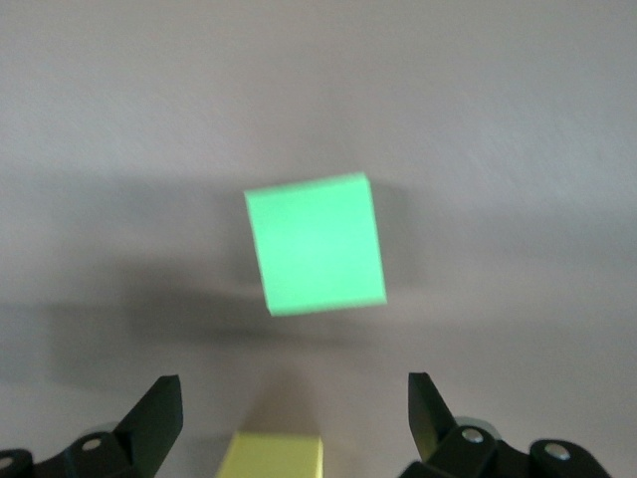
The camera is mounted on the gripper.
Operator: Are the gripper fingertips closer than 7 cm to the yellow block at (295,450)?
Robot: no
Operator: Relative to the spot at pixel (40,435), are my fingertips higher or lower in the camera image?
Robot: higher
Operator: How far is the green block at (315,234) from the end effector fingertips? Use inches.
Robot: roughly 2.6 in
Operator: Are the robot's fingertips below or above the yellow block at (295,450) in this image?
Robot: above
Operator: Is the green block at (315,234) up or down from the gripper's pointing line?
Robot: up
